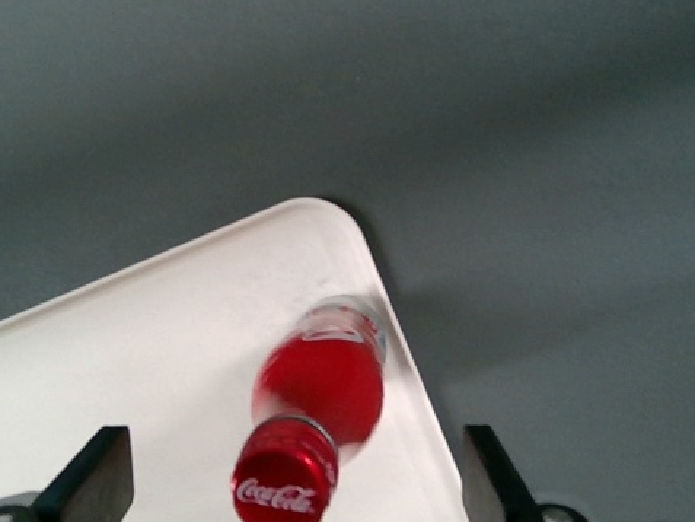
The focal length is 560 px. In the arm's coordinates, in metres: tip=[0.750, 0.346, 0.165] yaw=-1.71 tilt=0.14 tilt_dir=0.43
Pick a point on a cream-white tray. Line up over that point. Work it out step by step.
Cream-white tray: at (72, 374)
Going straight down, the gripper lands at: (296, 423)
Gap right in the picture ≈ -0.156 m
Gap up in the picture ≈ -0.023 m, after correcting for the viewing angle (in raw pixels, the point is above the landing spot)
Picture right, in the arm's axes = (cos(yaw), sin(yaw)) = (cos(-1.71), sin(-1.71)) = (-0.139, -0.990)
Picture up, in the arm's axes = (-sin(yaw), cos(yaw)) = (0.990, -0.139)
Move = gap right · picture right + gap up · picture up = -0.156 · (-0.139, -0.990) + (-0.023) · (0.990, -0.139) = (-0.001, 0.158) m
Target = tip + move = (0.750, 0.346) + (-0.001, 0.158) = (0.749, 0.504) m
Length of the move = √((-0.001)² + 0.158²) = 0.158 m
Lined up before moving (within 0.02 m)? 0.158 ≥ 0.02, so no
